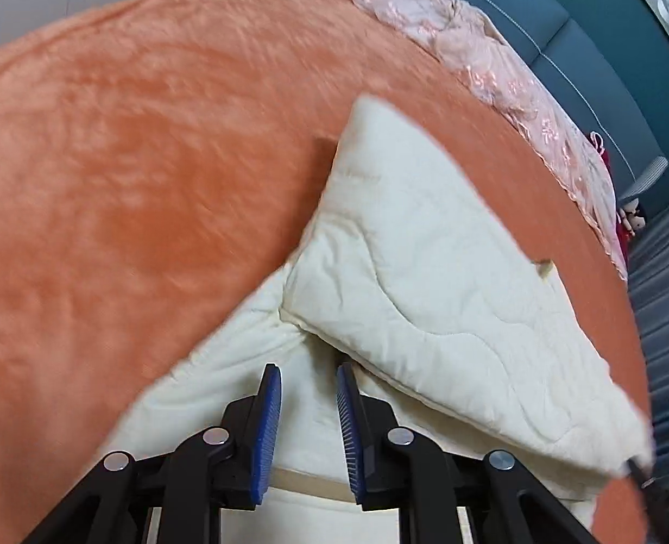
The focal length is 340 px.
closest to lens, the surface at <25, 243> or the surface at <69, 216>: the surface at <25, 243>
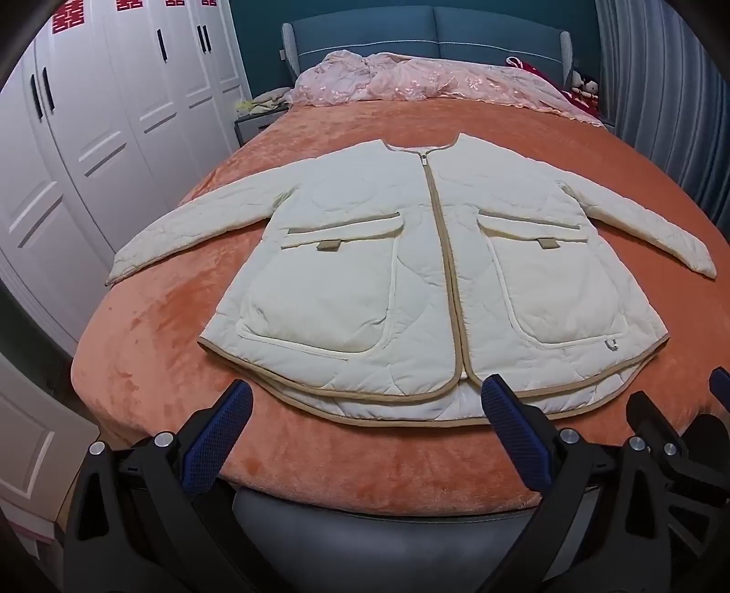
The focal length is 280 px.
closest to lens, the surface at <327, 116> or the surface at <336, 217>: the surface at <336, 217>
